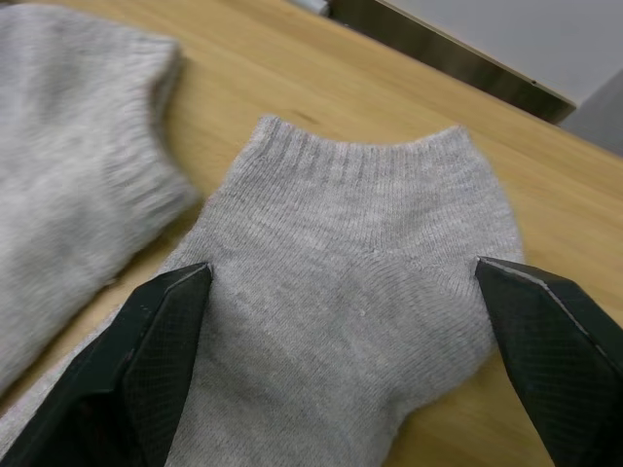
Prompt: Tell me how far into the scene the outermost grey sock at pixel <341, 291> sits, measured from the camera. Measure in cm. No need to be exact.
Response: 10

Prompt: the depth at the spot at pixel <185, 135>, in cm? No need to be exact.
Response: 12

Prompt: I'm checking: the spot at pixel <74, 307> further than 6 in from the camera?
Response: no

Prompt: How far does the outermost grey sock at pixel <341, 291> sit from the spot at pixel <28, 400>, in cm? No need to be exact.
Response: 8

